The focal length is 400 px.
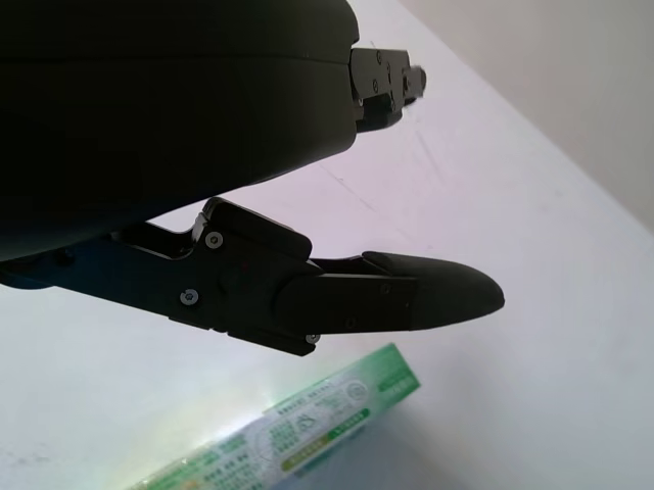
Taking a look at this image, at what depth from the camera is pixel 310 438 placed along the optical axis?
176 mm

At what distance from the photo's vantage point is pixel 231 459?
16.3 centimetres

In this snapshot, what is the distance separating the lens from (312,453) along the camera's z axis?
173 mm

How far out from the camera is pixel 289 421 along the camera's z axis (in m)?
0.177

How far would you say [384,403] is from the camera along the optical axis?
7.68 inches

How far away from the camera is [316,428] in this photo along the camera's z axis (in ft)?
0.586

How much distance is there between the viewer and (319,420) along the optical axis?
0.181 meters

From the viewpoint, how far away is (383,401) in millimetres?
195

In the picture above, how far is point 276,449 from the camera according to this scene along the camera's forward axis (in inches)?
6.68
